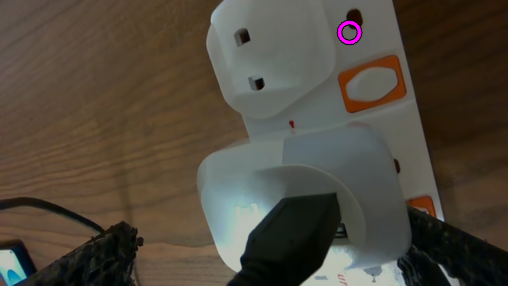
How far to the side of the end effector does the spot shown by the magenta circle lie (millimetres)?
34 right
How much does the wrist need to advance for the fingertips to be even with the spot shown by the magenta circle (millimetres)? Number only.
26
